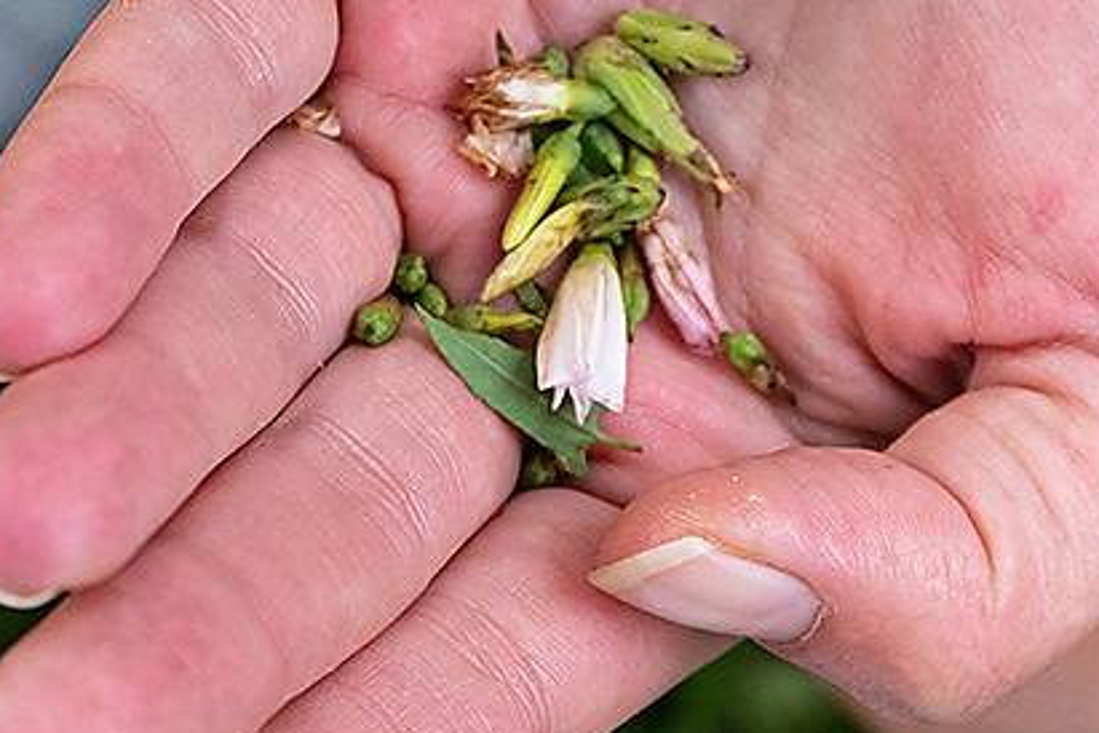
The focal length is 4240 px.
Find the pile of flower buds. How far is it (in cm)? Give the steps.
Location: (584, 231)
Opposite edges: (528, 485), (640, 9)
Span in the image = sqrt((640 - 528)^2 + (485 - 9)^2) = 489 px
True span: about 4.7 cm
Depth = focal length * true span / span in the image = 4240 * 4.7 / 489 = 40.8 cm
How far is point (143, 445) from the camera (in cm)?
35.9
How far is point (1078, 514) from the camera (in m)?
0.383
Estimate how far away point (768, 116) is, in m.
0.418
